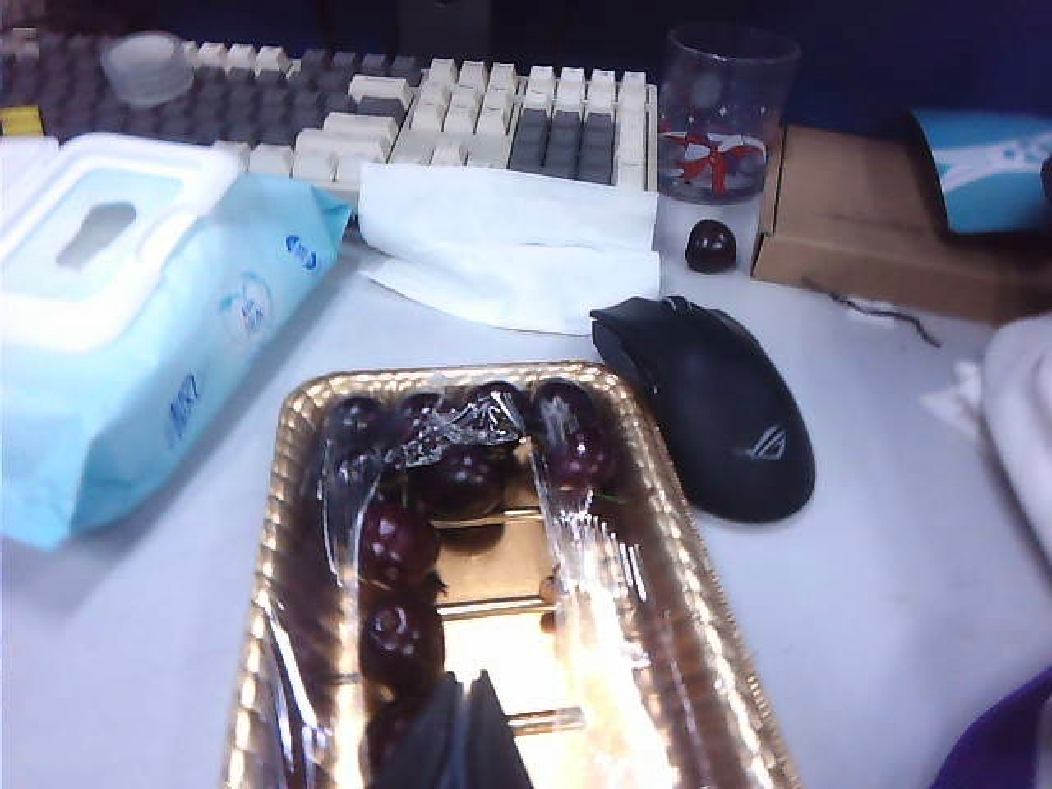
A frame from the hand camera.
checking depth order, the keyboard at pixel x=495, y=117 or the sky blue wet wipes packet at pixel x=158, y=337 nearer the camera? The sky blue wet wipes packet
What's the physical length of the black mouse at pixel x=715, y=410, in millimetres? 110 millimetres
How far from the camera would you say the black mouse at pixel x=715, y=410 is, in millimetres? 283 millimetres
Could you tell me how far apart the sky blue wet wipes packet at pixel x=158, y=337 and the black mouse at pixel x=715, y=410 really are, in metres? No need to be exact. 0.20 metres
